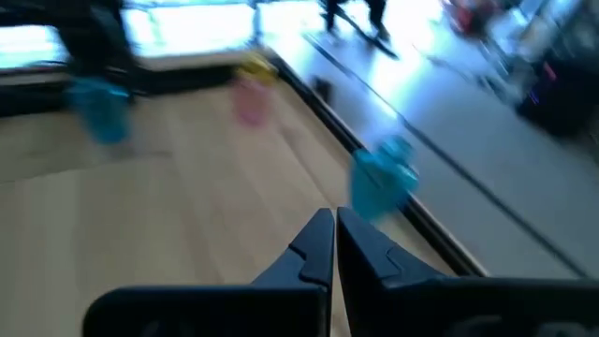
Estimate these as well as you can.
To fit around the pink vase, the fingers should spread 0.07 m.
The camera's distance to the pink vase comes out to 0.55 m.
